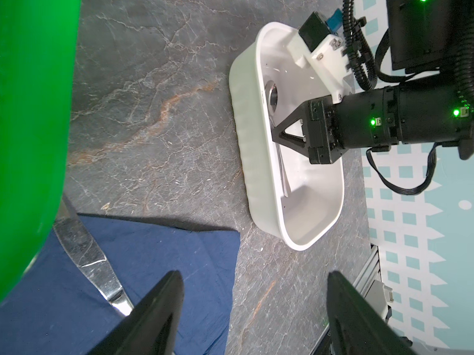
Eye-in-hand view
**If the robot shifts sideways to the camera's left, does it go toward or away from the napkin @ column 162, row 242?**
Toward.

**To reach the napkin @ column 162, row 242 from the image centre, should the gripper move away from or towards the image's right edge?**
Away from.

